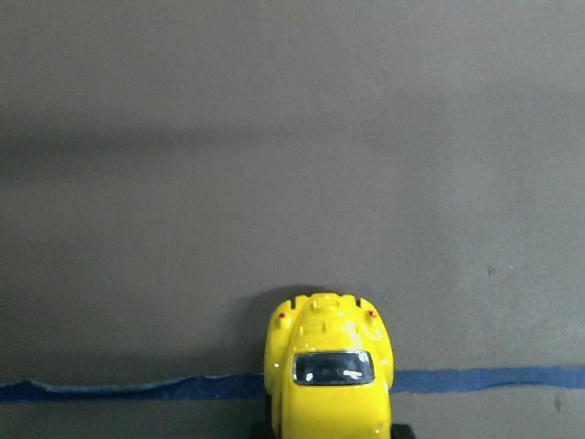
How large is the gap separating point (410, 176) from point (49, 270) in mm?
156

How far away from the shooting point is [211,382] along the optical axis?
0.17m

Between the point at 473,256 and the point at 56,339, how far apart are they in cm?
17.7

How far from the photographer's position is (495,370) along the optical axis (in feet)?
0.58

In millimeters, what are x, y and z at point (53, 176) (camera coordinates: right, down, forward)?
(-100, -17, 176)

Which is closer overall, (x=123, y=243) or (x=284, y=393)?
(x=284, y=393)

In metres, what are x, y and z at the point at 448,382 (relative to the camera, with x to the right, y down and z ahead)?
(0.065, 0.069, 0.177)

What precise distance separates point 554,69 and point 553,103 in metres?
0.02

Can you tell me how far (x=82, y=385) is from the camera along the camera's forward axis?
6.77 inches

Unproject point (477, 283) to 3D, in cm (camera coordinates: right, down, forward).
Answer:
(7.8, 2.8, 17.9)

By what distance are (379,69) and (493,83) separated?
0.165 ft

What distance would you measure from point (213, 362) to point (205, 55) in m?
0.13

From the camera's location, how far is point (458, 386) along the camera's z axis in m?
0.18

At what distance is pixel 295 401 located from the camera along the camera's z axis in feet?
0.42

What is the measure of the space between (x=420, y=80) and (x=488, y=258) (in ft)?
0.27

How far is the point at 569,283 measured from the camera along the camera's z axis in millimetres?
181

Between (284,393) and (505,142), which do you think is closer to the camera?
(284,393)

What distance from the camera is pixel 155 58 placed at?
0.592ft

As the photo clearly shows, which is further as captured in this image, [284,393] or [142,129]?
[142,129]

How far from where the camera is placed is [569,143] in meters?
0.18

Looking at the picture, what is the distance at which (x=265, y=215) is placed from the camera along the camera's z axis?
178mm
